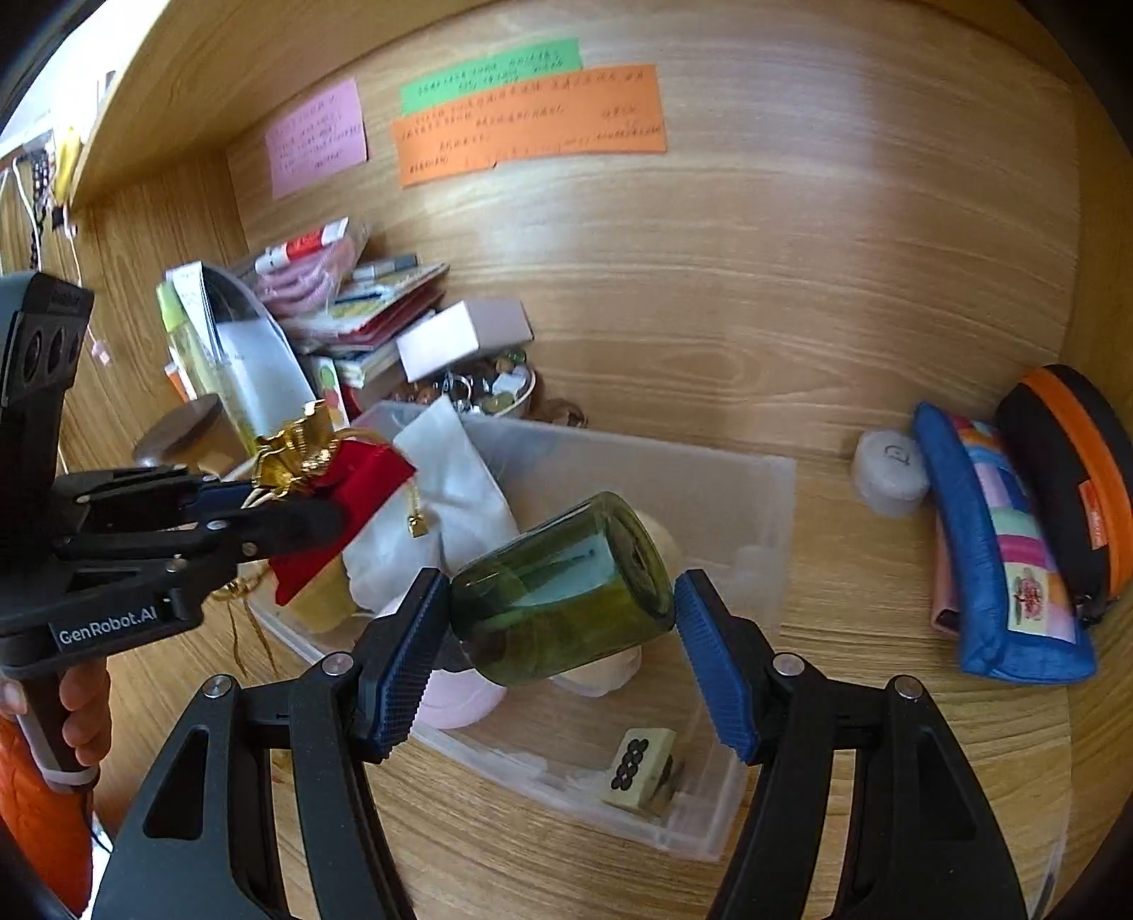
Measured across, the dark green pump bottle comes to 3.7 cm.
